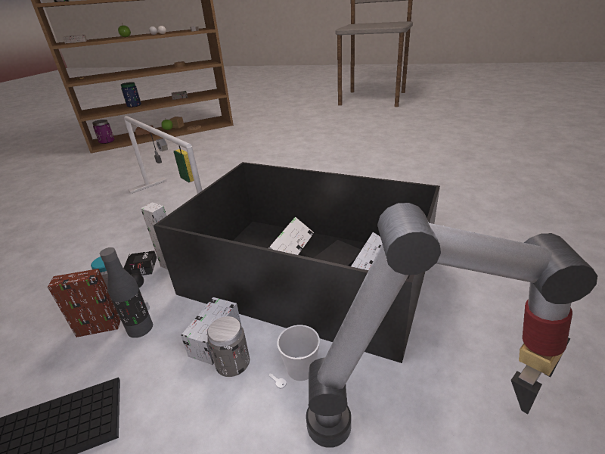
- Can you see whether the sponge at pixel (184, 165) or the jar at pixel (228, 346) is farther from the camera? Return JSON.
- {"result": "sponge"}
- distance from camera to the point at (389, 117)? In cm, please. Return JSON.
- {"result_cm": 221.1}
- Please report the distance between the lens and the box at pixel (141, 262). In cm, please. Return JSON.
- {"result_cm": 107.4}
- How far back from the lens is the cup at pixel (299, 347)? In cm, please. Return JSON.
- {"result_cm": 78.0}
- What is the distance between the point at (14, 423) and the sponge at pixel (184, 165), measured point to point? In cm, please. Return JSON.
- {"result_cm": 77.4}
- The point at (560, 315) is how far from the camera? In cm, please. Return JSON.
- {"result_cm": 47.0}
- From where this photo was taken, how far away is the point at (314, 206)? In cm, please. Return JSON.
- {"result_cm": 113.9}
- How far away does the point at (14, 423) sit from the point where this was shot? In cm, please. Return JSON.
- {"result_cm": 68.9}
